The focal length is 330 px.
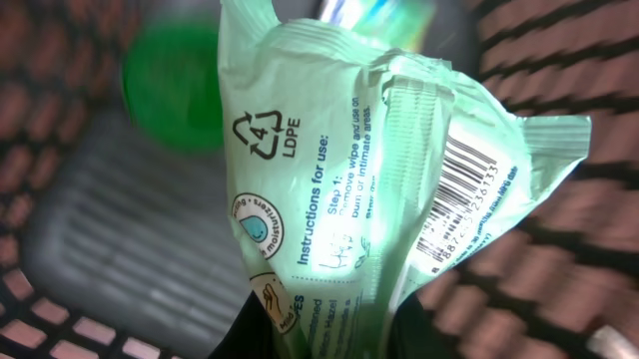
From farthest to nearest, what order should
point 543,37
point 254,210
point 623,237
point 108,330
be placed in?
1. point 108,330
2. point 543,37
3. point 623,237
4. point 254,210

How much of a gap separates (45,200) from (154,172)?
0.073 meters

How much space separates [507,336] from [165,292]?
0.240 m

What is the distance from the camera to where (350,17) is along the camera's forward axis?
0.228 metres

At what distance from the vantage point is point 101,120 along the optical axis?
22.6cm

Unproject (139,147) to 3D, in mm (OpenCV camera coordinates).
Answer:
(-136, -25, 241)

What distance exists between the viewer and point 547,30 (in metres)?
0.207

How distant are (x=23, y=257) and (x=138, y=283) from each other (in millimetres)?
76

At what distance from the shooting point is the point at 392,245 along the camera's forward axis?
6.6 cm

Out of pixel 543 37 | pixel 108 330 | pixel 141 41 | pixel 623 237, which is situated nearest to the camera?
pixel 623 237

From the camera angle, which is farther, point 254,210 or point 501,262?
point 501,262

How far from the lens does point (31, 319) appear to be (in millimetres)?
211

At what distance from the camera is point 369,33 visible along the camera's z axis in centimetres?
23.1

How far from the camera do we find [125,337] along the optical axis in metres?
0.241

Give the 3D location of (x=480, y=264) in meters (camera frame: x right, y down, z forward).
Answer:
(0.087, 0.046, 0.174)

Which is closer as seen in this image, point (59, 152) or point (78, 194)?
point (59, 152)

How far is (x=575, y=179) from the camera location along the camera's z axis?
153 millimetres

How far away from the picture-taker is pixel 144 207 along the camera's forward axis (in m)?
0.248

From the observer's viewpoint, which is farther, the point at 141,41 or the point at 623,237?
the point at 141,41

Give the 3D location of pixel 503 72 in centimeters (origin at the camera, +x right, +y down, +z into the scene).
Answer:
(13.5, -8.0, 23.8)

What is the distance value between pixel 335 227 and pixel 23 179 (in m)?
0.229

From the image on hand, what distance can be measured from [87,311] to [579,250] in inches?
12.27

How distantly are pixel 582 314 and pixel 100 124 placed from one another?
29.2 centimetres
